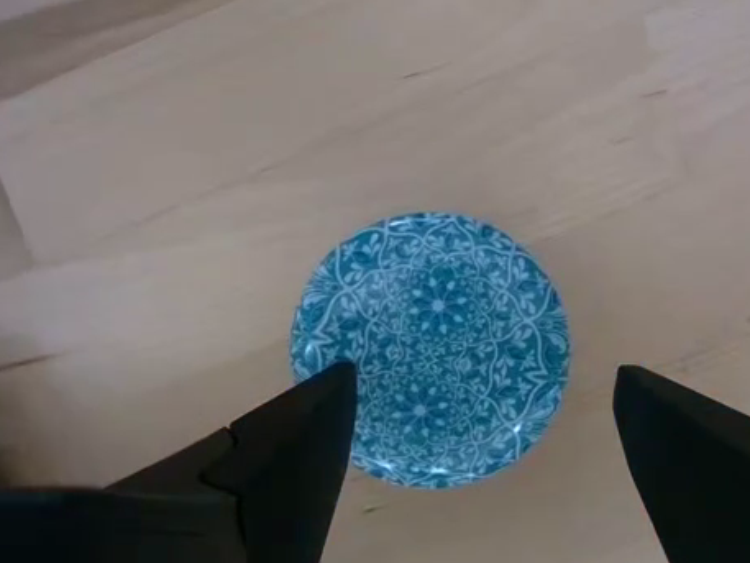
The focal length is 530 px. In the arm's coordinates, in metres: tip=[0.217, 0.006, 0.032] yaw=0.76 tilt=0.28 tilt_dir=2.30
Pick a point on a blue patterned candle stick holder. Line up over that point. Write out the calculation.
Blue patterned candle stick holder: at (430, 348)
Where the gripper would land: (480, 378)
Gap right in the picture ≈ -0.010 m
Gap up in the picture ≈ 0.007 m
Picture right, in the arm's axes = (cos(yaw), sin(yaw)) = (cos(0.76), sin(0.76)) = (0.725, 0.689)
Picture up, in the arm's axes = (-sin(yaw), cos(yaw)) = (-0.689, 0.725)
Move = gap right × picture right + gap up × picture up = -0.010 × (0.725, 0.689) + 0.007 × (-0.689, 0.725) = (-0.012, -0.002) m
New position = tip + move = (0.217, 0.006) + (-0.012, -0.002) = (0.205, 0.004) m
Length of the move = √((-0.012)² + (-0.002)²) = 0.012 m
Already lined up (within 0.02 m)? 0.012 < 0.02, so yes
